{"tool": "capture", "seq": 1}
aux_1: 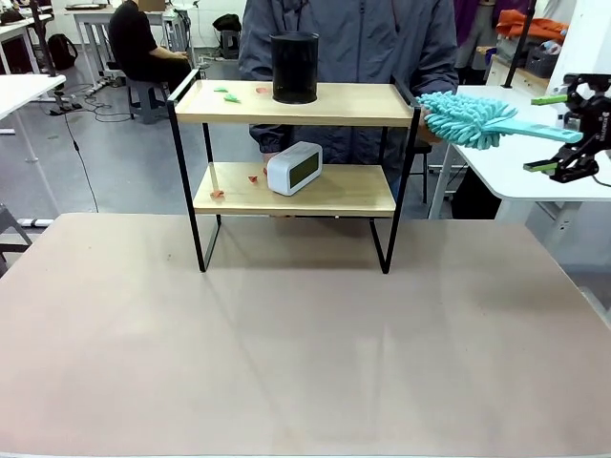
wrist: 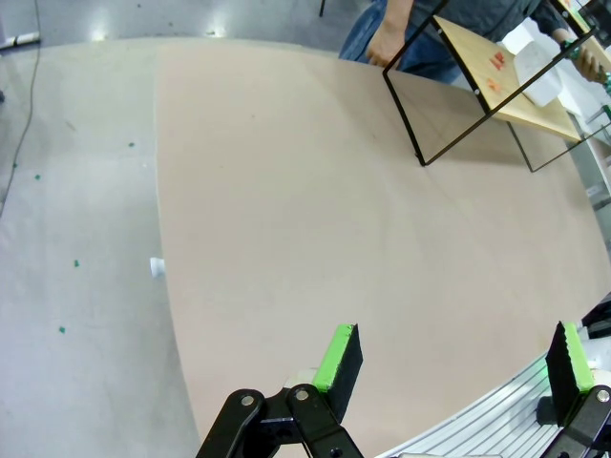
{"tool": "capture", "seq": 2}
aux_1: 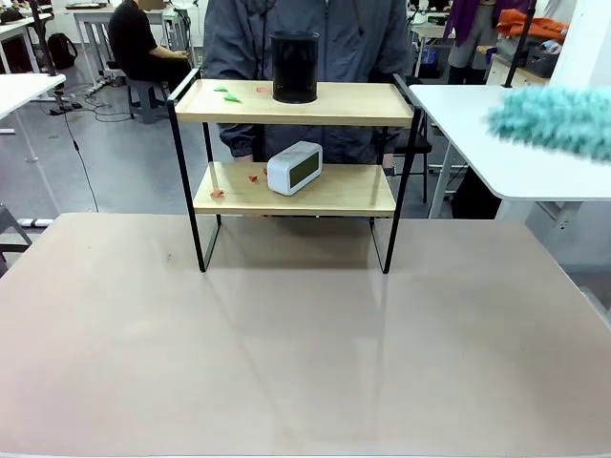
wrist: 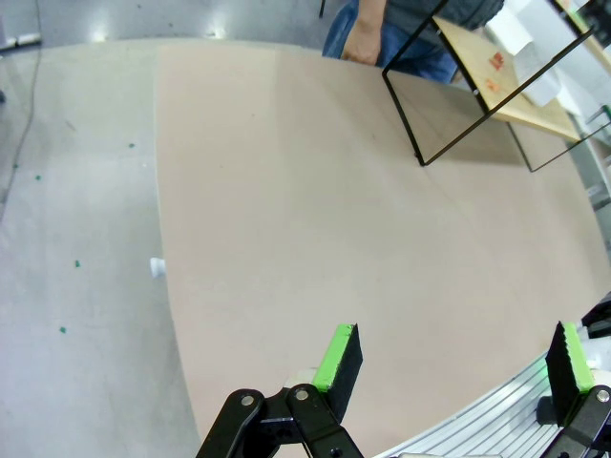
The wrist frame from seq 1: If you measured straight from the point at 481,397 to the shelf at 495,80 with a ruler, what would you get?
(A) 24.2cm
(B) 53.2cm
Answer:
(B)
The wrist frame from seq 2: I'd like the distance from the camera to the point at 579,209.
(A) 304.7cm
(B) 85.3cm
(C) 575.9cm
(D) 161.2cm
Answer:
(B)
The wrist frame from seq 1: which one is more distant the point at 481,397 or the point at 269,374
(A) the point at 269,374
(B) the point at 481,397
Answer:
(B)
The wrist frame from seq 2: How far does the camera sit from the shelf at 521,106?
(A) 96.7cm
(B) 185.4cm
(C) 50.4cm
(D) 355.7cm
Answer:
(C)
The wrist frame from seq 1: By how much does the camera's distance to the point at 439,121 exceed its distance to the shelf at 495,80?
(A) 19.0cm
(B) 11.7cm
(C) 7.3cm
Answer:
(A)
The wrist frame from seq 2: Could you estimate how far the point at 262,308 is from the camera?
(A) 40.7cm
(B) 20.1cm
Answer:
(A)
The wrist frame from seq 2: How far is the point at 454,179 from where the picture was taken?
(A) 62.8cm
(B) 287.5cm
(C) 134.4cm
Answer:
(A)
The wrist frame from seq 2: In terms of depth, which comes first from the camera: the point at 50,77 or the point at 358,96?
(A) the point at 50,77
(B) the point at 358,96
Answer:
(B)
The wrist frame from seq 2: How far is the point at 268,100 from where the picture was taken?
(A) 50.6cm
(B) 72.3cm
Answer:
(A)
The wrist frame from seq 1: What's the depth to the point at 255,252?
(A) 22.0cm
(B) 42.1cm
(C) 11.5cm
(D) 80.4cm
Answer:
(B)
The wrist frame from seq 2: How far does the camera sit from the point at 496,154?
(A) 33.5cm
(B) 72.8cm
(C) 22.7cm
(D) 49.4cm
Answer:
(B)
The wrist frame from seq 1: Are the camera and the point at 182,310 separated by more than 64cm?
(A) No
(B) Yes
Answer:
(A)
